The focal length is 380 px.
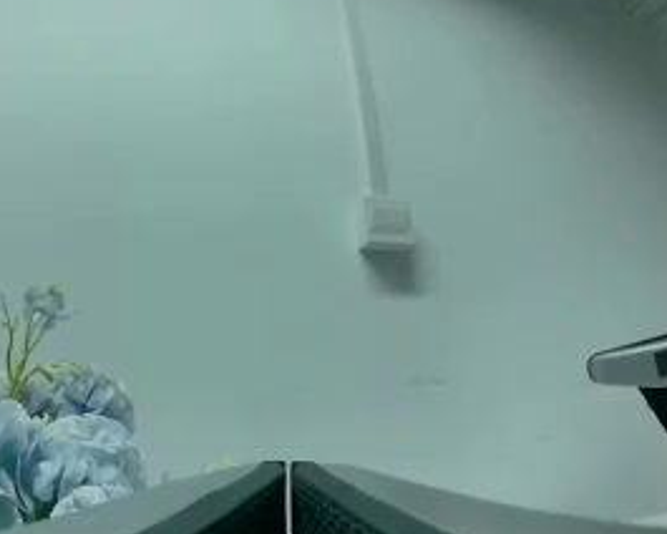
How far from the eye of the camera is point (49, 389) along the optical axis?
0.422ft

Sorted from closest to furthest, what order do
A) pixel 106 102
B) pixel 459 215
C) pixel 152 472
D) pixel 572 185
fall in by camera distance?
pixel 152 472 < pixel 106 102 < pixel 459 215 < pixel 572 185

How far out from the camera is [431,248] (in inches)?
27.65

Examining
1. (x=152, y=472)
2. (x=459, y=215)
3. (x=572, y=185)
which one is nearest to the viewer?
(x=152, y=472)

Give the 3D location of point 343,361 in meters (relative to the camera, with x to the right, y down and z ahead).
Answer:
(0.018, 0.151, 0.600)

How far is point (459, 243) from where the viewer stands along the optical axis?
0.725m

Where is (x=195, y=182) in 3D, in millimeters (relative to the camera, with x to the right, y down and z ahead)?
(-229, -144, 599)

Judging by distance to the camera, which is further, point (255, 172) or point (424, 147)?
point (424, 147)

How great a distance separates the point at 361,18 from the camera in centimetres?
81.1

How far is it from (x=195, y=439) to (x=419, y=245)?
501mm

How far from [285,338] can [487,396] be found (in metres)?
0.388

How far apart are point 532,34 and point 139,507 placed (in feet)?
4.504

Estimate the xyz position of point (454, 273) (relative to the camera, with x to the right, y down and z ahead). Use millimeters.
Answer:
(225, 11, 705)

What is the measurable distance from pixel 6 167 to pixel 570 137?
1.274m

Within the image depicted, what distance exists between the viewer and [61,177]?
1.748 feet

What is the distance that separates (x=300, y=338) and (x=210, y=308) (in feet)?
0.491

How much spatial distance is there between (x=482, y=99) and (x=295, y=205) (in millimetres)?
551

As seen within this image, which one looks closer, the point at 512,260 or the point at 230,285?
the point at 230,285

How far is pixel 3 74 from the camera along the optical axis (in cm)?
53.8

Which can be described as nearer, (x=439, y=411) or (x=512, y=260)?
(x=439, y=411)

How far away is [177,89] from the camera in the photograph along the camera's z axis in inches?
24.93

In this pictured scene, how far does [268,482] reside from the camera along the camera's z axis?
0.300 feet

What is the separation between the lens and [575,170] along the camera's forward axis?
89.6 centimetres
